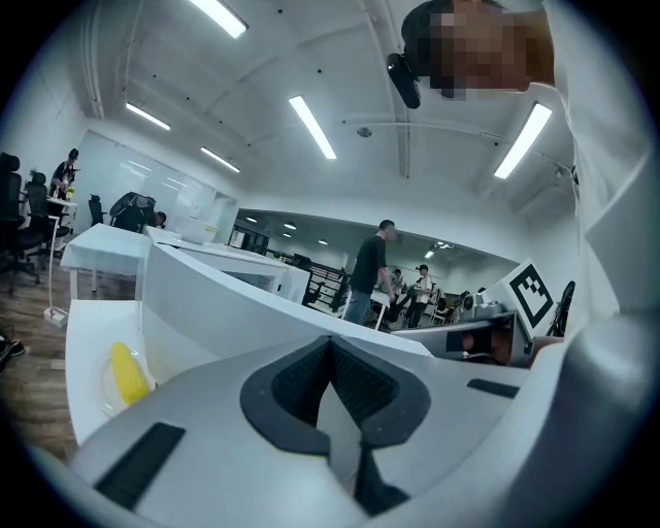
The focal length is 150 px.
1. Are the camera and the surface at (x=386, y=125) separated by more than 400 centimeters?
nope
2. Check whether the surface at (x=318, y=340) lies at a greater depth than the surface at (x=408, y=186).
nope
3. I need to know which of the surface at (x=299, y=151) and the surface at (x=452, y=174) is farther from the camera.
the surface at (x=299, y=151)
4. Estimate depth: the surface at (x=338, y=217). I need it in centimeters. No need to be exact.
approximately 349 centimeters
